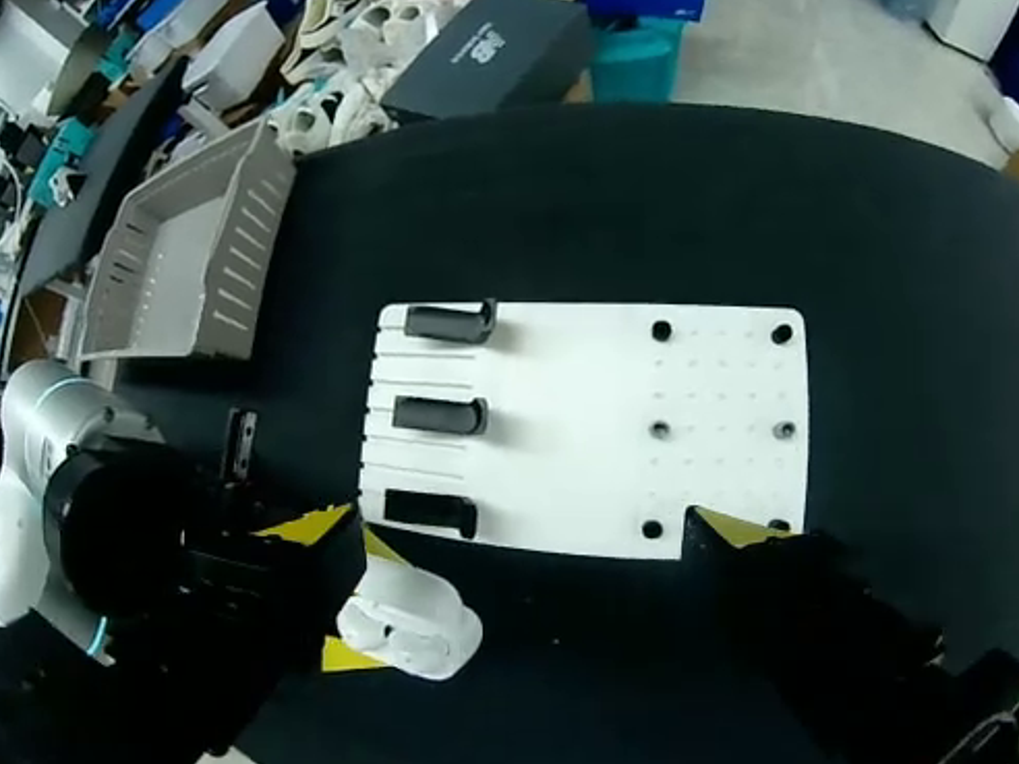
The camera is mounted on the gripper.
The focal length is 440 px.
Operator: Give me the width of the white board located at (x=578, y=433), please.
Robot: The white board located at (x=578, y=433): about 16.1 cm.
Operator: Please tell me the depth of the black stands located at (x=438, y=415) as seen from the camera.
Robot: It's roughly 25.9 cm from the lens.
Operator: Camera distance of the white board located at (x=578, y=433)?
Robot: 26.4 cm.
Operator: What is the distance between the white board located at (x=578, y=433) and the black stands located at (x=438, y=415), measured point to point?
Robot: About 8.7 cm.
